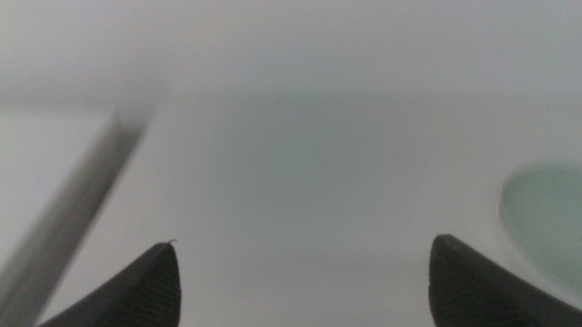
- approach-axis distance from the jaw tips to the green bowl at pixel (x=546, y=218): 26.2 centimeters
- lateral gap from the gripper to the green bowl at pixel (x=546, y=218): right: 24.8 centimeters
